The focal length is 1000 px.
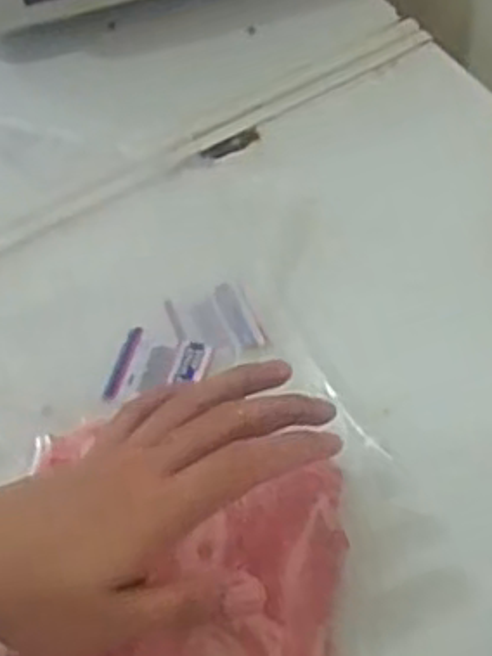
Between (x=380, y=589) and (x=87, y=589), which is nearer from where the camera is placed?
(x=87, y=589)

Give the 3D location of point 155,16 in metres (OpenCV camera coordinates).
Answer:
(-0.065, -0.228, 0.745)

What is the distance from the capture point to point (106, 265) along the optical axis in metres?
0.630

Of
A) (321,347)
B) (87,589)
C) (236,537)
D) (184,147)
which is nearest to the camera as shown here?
(87,589)

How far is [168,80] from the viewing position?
0.719 meters

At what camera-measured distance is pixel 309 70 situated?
0.732 metres

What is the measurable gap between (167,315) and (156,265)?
4.0cm

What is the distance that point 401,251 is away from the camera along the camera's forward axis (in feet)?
2.160

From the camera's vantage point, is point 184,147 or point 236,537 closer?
point 236,537

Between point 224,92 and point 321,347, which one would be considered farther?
point 224,92

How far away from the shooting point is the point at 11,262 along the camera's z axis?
63.1 cm

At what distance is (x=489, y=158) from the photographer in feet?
2.306

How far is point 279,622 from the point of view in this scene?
0.486 metres

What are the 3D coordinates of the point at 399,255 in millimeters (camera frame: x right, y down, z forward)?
(102, -48, 656)

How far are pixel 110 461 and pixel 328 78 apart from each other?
39.9 centimetres

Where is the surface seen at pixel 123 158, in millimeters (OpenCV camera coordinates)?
(-80, -112, 672)

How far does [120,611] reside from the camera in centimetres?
41.6

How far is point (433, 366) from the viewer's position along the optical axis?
61.2 cm

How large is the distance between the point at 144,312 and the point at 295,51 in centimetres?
25.6

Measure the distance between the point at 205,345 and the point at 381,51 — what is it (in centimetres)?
29.9

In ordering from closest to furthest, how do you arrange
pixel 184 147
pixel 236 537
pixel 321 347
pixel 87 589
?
pixel 87 589 → pixel 236 537 → pixel 321 347 → pixel 184 147

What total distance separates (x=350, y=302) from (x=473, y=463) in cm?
12.9

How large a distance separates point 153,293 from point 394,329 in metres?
0.151
